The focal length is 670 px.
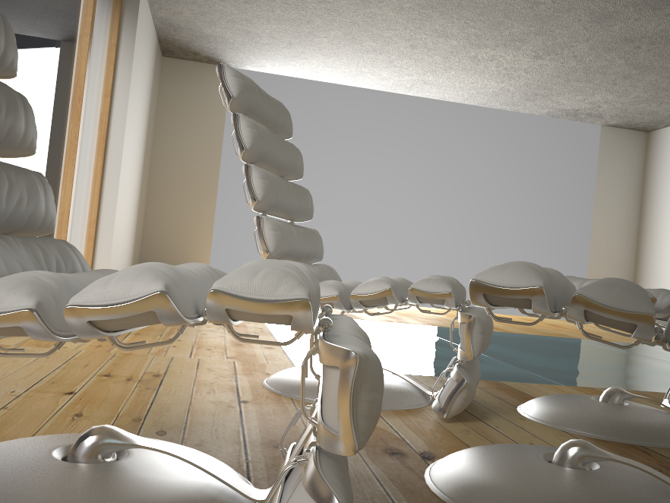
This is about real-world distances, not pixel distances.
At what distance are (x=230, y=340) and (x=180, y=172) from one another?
15.1ft

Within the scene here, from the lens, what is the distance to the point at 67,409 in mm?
1577

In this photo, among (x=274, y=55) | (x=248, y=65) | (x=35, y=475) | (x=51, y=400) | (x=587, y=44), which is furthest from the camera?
(x=248, y=65)

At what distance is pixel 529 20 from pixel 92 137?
3.41 m

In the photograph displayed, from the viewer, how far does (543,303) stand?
1087mm

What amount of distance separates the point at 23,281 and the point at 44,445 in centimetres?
38

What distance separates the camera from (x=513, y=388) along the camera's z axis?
8.30 feet

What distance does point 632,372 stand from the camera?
342cm

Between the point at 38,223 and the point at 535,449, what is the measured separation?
1.07 m

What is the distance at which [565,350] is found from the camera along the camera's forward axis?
425cm

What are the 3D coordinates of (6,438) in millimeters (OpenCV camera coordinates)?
(-632, 360, 1315)

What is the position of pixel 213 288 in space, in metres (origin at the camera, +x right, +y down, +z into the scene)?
(-0.14, 0.04, 0.80)

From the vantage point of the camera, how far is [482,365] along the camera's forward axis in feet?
10.2

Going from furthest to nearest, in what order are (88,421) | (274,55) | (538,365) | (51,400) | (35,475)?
(274,55) > (538,365) > (51,400) > (88,421) > (35,475)

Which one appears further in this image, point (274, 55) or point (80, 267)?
point (274, 55)

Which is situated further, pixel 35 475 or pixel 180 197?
pixel 180 197

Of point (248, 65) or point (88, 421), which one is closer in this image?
point (88, 421)

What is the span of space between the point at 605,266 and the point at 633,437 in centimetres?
696

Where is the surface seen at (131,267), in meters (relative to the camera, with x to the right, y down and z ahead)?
(-0.27, 0.02, 0.88)

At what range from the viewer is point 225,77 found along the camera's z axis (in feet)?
6.65

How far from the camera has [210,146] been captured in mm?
7435

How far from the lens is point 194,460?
1058mm

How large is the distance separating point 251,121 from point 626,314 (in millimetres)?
1327
